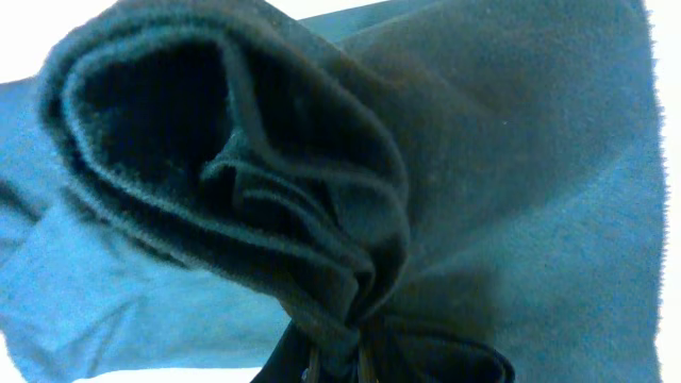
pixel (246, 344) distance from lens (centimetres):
23.5
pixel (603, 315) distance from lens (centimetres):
16.9
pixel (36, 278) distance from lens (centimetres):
23.0
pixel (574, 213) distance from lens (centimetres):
15.6
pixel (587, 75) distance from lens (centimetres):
13.8
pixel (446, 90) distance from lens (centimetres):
14.4
